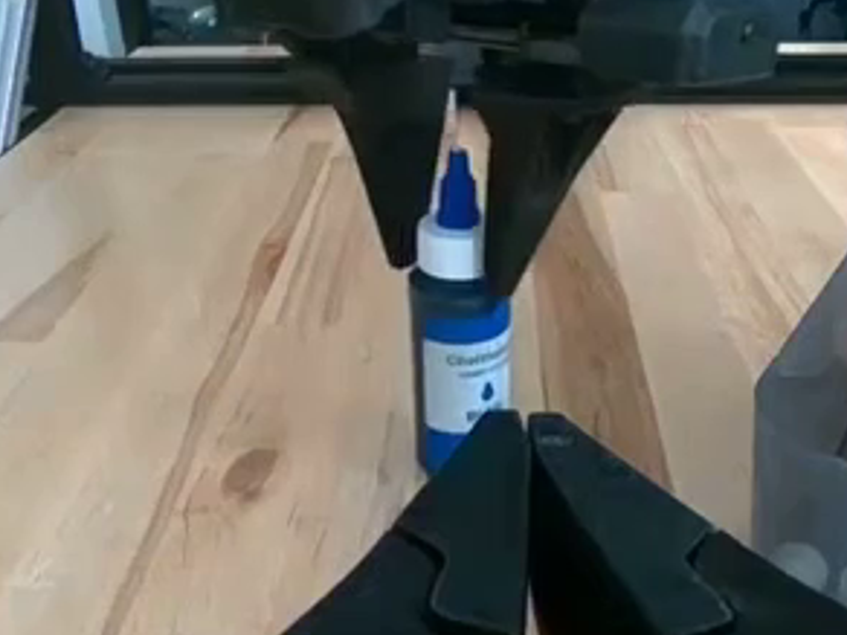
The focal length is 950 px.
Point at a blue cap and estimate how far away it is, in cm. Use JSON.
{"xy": [456, 216], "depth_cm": 30.1}
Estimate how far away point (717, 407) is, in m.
0.380
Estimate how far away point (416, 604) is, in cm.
6.2
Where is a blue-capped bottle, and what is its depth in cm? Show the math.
Position in the image: (462, 317)
Edge pixels: (413, 311), (509, 307)
Size in the image = sqrt((509 - 413)**2 + (311 - 307)**2) = 96 px
Actual size ~ 3.3 cm
Depth = focal length * actual size / size in the image = 950 * 3.3 / 96 = 32.7 cm
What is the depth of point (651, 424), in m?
0.369
